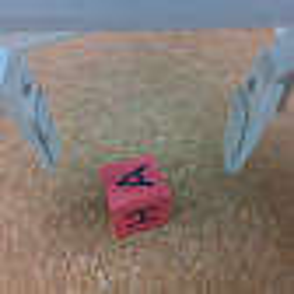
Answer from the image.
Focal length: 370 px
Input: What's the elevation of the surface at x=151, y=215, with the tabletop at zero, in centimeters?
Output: It's 1.7 cm up.
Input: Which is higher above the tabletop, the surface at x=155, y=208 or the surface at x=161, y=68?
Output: The surface at x=155, y=208 is higher.
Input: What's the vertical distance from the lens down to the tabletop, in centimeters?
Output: The camera is at 21.3 cm.
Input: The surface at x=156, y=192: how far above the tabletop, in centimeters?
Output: It's 3.5 cm up.
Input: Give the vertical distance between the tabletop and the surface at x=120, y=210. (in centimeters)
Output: It's 3.0 cm up.
